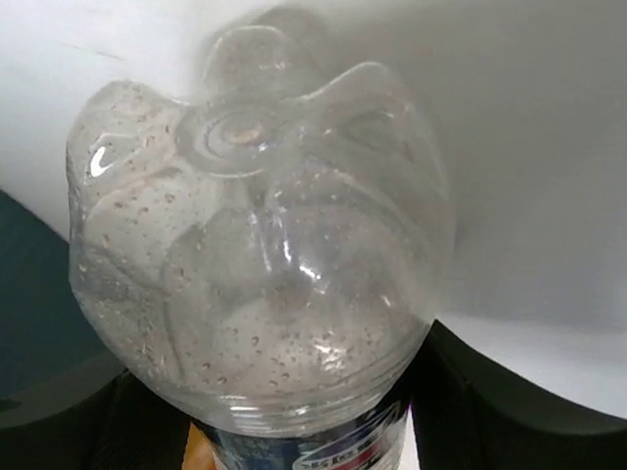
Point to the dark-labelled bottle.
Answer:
(262, 259)

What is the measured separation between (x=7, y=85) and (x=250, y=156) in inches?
2.78

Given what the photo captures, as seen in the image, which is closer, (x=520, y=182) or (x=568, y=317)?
(x=520, y=182)

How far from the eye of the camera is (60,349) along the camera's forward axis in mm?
174

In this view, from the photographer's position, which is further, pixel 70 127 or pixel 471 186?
pixel 70 127

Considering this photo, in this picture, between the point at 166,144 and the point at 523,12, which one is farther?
the point at 166,144

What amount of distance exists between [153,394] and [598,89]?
9.0 cm

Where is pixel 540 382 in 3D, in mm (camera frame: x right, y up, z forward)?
(75, -48, 166)

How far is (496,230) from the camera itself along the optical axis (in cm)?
12.0

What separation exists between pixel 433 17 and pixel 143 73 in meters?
0.064

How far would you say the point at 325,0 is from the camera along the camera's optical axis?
0.091m

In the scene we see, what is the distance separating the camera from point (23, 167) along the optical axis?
6.16 inches

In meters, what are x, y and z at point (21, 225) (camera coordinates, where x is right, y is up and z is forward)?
(-0.093, 0.003, 0.166)

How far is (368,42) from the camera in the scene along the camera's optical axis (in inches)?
3.72

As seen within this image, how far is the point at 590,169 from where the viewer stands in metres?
0.100

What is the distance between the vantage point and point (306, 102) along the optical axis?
0.107 m

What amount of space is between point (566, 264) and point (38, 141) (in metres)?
0.143

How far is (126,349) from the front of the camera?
0.325 ft
